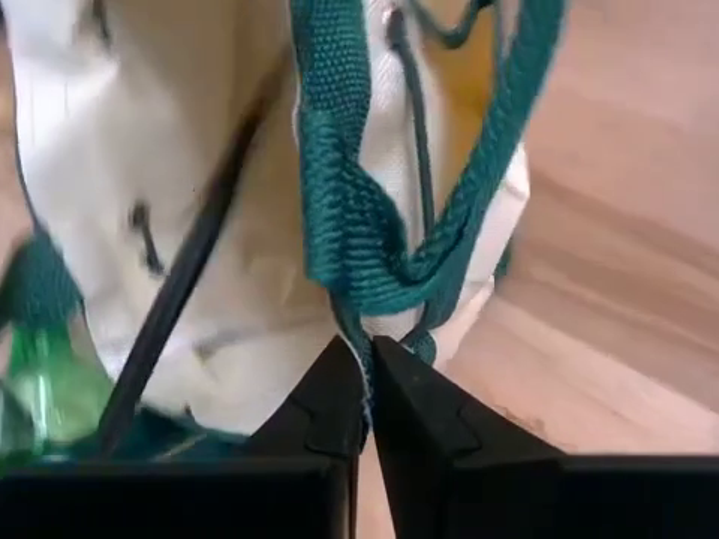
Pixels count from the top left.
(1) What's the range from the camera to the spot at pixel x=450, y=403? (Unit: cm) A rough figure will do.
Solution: I'd estimate 7 cm.
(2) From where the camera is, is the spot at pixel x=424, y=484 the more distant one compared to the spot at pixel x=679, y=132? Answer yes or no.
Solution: No
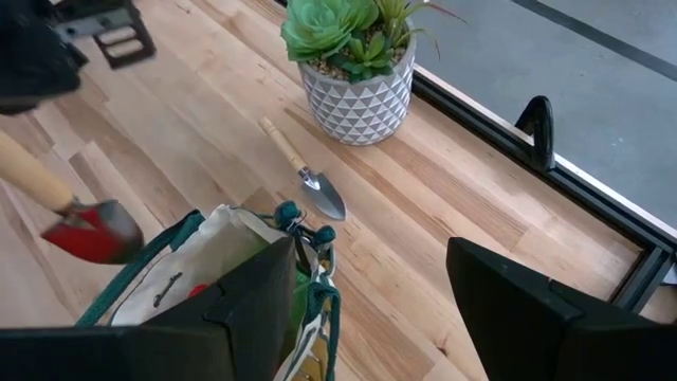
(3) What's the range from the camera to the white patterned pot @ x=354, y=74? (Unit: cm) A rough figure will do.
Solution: I'd estimate 34 cm.
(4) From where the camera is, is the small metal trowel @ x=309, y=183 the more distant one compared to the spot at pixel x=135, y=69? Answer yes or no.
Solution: No
